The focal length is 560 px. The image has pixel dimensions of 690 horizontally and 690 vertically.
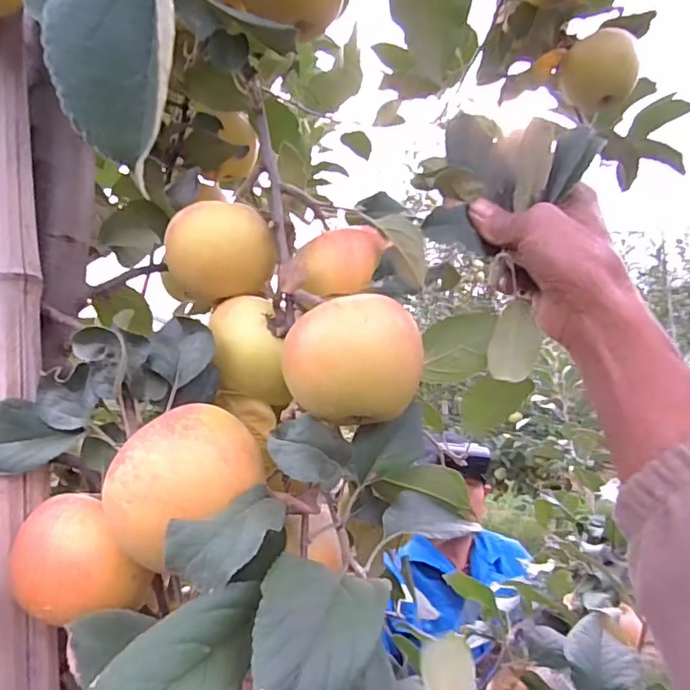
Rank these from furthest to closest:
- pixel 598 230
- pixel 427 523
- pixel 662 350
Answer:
pixel 427 523, pixel 598 230, pixel 662 350

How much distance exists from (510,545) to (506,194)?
90.8 cm

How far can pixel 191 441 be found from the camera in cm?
26.7

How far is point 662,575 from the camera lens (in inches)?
10.25

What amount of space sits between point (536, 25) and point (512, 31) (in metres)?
0.048

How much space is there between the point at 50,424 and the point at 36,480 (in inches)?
1.68

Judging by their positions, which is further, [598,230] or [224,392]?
[224,392]

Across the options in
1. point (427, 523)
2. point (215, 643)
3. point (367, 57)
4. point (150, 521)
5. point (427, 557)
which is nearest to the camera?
point (215, 643)

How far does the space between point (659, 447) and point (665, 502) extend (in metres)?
0.027

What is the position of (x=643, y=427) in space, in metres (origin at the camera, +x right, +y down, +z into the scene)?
(0.151, 0.042, 0.282)

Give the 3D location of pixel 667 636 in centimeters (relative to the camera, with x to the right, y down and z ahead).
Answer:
(14.9, 13.5, 25.7)

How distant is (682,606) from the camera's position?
0.251 metres

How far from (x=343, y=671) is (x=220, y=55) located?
0.343 metres

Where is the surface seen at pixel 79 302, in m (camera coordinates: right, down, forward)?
(-0.182, -0.029, 0.381)

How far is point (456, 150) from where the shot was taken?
14.87 inches

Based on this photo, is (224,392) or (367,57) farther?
(367,57)

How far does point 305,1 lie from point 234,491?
1.104 feet

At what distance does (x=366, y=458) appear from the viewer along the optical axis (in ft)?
1.044

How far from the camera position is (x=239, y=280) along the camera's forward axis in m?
0.361

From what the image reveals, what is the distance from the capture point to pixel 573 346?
0.319 m

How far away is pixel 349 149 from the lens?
0.741m

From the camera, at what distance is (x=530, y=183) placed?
0.339m

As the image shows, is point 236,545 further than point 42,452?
No
